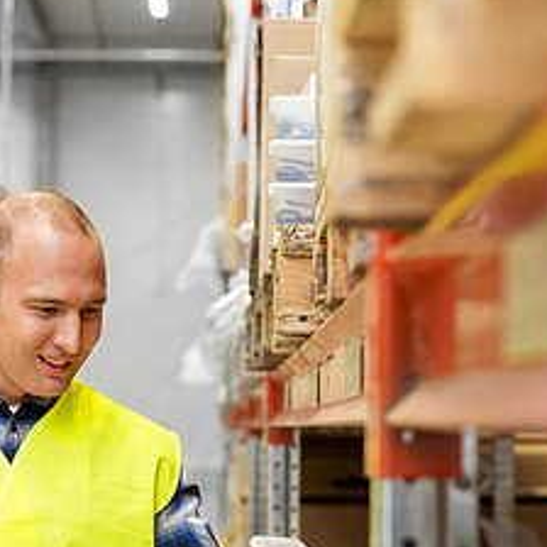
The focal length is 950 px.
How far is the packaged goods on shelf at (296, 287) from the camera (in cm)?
185.6
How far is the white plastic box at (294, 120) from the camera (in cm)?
206.7
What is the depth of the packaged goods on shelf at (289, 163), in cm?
198.1
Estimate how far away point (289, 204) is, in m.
2.004
